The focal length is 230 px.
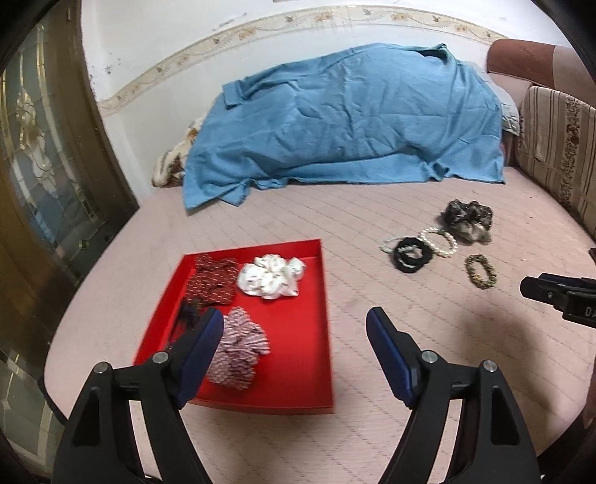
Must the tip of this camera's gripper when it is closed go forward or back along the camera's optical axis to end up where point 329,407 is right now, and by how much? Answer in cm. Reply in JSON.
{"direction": "forward", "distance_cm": 2.5}

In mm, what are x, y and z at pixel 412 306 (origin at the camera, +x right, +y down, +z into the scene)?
(146, 71, 254)

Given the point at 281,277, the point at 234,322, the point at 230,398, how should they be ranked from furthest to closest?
1. the point at 281,277
2. the point at 234,322
3. the point at 230,398

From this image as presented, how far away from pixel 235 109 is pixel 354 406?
848 millimetres

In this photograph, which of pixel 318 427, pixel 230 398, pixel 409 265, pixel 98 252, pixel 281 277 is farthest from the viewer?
pixel 98 252

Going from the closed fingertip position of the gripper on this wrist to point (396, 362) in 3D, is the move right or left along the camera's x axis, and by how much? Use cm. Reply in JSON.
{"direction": "right", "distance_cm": 3.8}

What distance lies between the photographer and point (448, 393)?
0.049m

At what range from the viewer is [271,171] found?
59.0 cm

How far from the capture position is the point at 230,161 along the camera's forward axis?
0.574 m

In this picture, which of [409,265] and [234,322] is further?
[409,265]

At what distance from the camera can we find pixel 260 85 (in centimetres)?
65.3

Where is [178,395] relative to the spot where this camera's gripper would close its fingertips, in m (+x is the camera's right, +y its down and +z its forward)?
(-0.039, 0.014, -0.073)

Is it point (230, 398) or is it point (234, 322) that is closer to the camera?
point (230, 398)

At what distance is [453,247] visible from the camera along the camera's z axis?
30.8 centimetres

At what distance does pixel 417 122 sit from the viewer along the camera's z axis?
452mm

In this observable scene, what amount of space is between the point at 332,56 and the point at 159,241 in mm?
816

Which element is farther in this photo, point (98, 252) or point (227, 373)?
point (98, 252)

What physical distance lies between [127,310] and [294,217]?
0.375m

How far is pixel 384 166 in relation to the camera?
0.521 meters

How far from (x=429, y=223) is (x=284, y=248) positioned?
0.865 feet

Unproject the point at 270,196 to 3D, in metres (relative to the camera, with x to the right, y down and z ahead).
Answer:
(-0.062, -0.130, 0.548)

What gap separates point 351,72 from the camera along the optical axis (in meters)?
0.501

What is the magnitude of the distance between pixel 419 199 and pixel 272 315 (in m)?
0.375

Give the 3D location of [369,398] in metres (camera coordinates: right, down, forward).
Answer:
(0.072, 0.145, 0.180)

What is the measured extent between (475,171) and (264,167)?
0.596m

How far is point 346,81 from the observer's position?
48.9 centimetres

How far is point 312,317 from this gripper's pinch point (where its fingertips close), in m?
0.145
